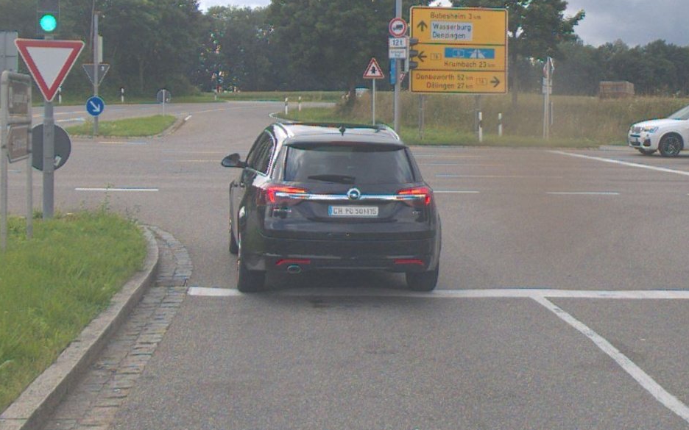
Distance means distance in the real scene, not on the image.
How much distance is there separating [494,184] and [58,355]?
17851 mm

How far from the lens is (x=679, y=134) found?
36.7 meters

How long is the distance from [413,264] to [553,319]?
1.24m

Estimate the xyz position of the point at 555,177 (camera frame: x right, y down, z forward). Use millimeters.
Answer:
(4733, -798, 26503)

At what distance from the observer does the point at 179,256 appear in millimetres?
13181

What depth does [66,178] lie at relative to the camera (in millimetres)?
23531

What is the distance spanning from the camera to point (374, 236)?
9.86 meters

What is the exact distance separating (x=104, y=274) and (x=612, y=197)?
1417 centimetres

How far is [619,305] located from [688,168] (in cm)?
2124

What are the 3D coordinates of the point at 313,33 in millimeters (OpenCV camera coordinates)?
(-1818, -9984, 68119)

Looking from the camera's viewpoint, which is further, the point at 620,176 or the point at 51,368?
the point at 620,176

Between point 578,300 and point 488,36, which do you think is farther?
point 488,36

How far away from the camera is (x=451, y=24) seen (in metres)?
39.9

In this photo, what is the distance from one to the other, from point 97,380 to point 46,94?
8.70m

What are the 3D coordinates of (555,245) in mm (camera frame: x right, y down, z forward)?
(2671, 363, 15030)

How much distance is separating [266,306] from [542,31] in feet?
157

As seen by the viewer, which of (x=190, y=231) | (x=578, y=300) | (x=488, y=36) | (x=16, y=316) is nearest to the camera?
(x=16, y=316)

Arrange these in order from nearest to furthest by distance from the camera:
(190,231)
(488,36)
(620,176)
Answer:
(190,231), (620,176), (488,36)

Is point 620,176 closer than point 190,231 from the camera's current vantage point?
No

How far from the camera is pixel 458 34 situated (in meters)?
40.1

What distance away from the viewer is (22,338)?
288 inches

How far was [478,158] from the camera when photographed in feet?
108

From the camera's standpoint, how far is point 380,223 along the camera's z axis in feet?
32.2
